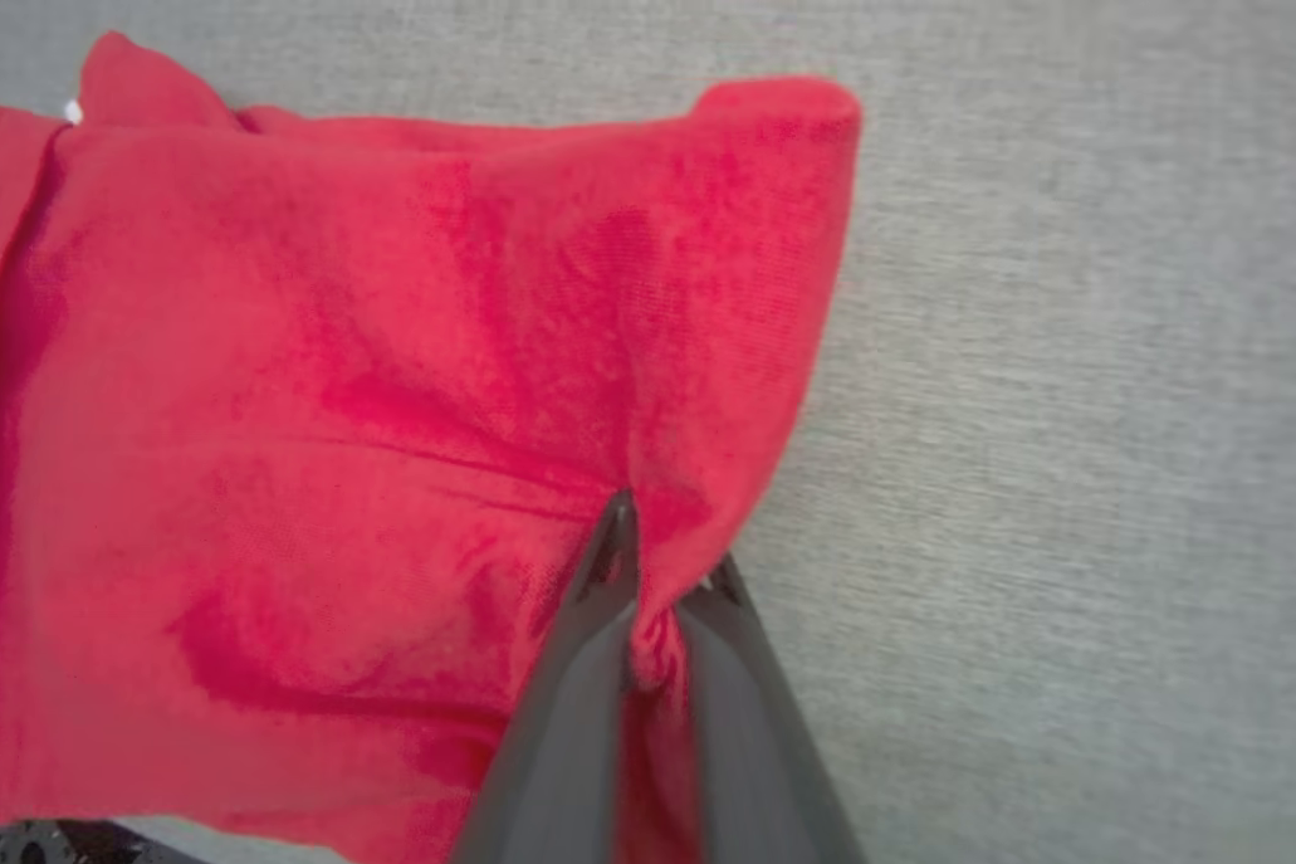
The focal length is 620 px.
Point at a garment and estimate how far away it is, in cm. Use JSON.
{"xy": [334, 416], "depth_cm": 13.8}
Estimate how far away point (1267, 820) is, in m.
0.107
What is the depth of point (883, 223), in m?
0.125
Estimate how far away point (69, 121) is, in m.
0.165
